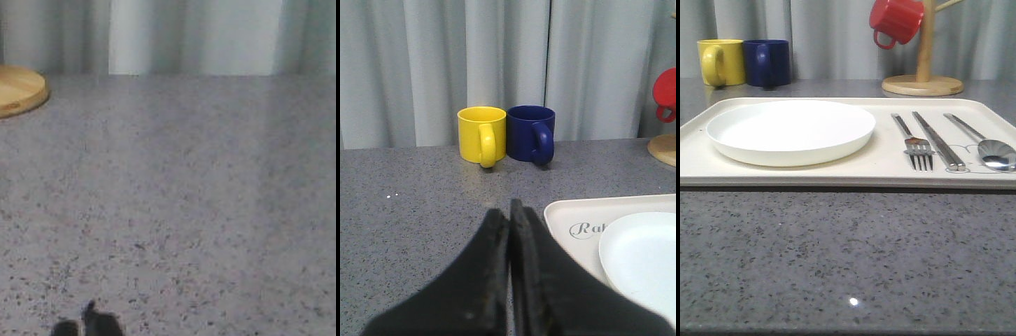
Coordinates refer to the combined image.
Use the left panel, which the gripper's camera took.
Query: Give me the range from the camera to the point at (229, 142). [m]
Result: 0.503 meters
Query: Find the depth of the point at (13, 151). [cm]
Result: 46.2 centimeters
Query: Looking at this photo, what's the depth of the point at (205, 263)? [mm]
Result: 340 millimeters
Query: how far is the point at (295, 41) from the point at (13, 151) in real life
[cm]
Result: 34.8 centimeters
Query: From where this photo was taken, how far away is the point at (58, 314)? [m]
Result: 0.289 meters
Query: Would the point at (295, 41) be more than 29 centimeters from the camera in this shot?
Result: Yes
